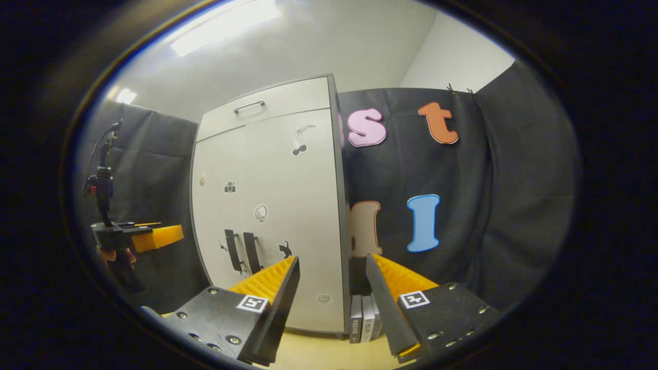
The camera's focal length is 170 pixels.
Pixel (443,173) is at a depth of 61 cm.
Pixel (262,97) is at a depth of 43 cm.
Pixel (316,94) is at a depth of 40 cm.
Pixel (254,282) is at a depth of 9 cm.
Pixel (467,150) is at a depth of 57 cm.
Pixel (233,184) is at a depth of 42 cm.
